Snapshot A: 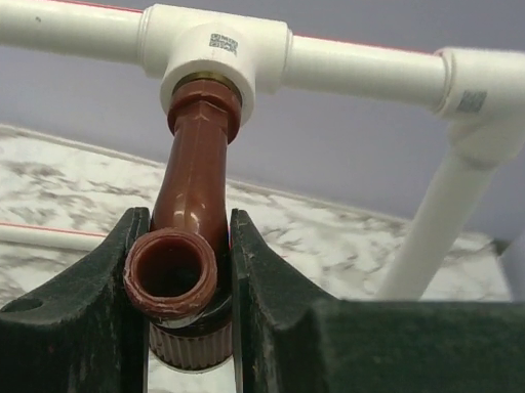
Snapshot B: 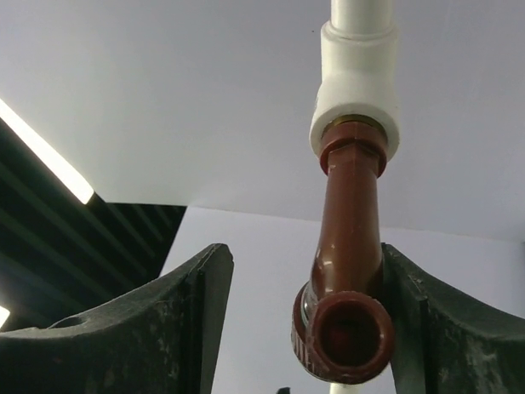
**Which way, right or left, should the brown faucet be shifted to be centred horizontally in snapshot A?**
right

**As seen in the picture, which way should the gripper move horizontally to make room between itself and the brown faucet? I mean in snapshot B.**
left

